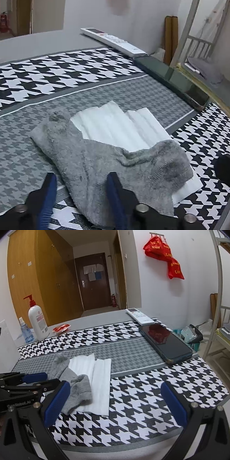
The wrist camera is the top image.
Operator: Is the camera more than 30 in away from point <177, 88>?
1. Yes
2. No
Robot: 2
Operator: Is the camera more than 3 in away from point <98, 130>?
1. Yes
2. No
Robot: 1
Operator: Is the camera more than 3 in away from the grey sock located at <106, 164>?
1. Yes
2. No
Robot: 1
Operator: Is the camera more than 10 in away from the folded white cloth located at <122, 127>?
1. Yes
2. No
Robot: 2
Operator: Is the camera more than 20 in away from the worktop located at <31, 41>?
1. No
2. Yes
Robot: 1
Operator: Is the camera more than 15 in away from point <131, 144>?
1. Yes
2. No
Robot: 2
